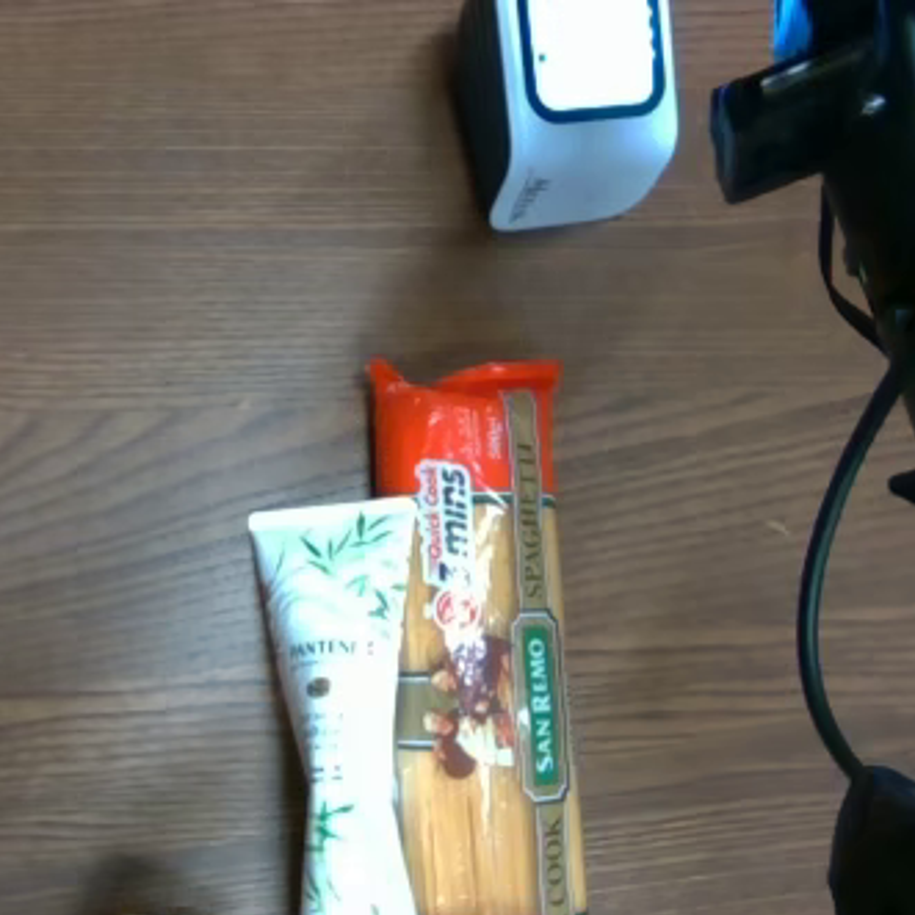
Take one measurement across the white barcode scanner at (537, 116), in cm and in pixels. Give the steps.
Real span ≈ 10.2 cm
Opposite edges: (463, 116), (675, 116)
Span in the image = 675 - 463 = 212 px
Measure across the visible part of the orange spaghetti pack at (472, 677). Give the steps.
Real span ≈ 7.2 cm
Opposite edges: (401, 682), (561, 672)
Span in the image = √((561 - 401)² + (682 - 672)²) = 160 px
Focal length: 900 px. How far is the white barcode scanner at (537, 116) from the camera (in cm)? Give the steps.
Depth = focal length · real span / span in the image = 900 · 10.2 / 212 = 43.3 cm
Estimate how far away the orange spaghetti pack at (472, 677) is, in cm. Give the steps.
Depth = focal length · real span / span in the image = 900 · 7.2 / 160 = 40.5 cm
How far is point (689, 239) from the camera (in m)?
0.49
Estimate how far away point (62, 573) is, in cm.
39.3
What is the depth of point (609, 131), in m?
0.42
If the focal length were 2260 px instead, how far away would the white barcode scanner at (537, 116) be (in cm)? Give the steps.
Depth = focal length · real span / span in the image = 2260 · 10.2 / 212 = 108.7 cm
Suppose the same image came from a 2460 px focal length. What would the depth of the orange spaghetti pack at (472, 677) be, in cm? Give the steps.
Depth = focal length · real span / span in the image = 2460 · 7.2 / 160 = 110.7 cm
